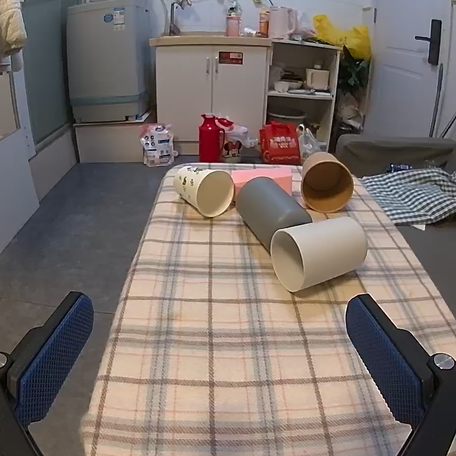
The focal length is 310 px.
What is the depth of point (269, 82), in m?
1.94
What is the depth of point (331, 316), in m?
0.31
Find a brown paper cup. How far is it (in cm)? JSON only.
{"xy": [326, 186], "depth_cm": 54.7}
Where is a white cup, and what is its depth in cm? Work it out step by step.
Position in the image: (206, 188)
Edge pixels: (199, 211), (207, 168)
Size in the image = √((207 - 199)² + (211 - 168)²) = 44 px
Real size ≈ 6.4 cm
Depth = focal length × real size / size in the image = 310 × 6.4 / 44 = 45.1 cm
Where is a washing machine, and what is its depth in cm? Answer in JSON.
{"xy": [110, 82], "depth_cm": 172.4}
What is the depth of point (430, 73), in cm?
123.7
